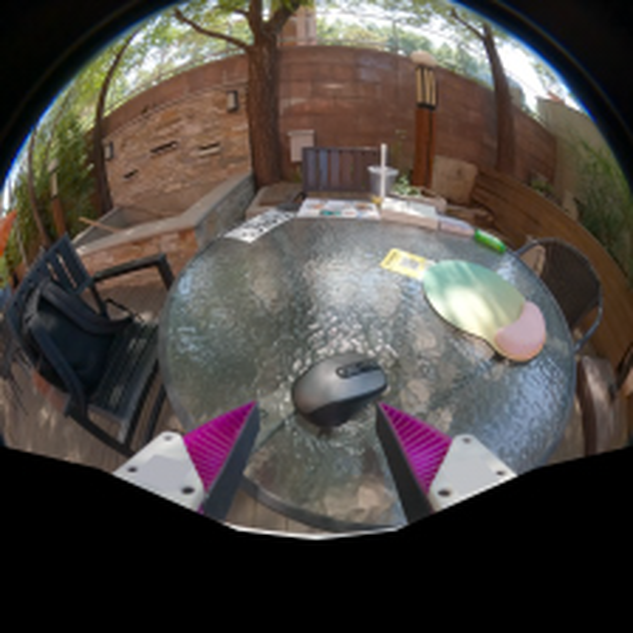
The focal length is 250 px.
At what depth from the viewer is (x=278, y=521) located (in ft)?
2.253

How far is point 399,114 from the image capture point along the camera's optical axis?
2.395 meters

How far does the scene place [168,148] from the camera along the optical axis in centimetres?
234.1

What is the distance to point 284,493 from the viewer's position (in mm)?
163

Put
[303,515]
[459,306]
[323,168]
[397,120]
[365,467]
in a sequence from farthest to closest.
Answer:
[397,120] > [323,168] > [459,306] > [365,467] > [303,515]

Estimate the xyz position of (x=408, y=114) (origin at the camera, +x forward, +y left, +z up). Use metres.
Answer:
(2.375, -1.281, 2.820)

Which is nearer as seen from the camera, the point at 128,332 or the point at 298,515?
the point at 298,515

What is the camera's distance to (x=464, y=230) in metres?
0.541

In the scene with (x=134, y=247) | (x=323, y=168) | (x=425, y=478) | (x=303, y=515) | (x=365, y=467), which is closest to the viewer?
(x=425, y=478)

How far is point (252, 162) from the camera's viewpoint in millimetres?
2658

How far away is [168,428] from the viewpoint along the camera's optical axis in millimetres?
930

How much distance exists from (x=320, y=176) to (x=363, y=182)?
23.3 cm

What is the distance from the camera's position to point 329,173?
46.28 inches

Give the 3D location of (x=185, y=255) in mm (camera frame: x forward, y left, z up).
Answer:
(1582, 959, 437)

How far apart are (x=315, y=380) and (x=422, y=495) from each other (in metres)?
0.158

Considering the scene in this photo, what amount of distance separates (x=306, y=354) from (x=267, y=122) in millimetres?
3209

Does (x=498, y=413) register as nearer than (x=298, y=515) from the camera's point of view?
No

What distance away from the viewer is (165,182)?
2681 mm

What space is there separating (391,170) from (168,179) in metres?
3.497

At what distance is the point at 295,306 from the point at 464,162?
12.966 feet

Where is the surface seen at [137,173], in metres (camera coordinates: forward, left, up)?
(2.479, 2.747, 2.168)

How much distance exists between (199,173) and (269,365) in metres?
3.514

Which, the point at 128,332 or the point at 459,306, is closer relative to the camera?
the point at 459,306
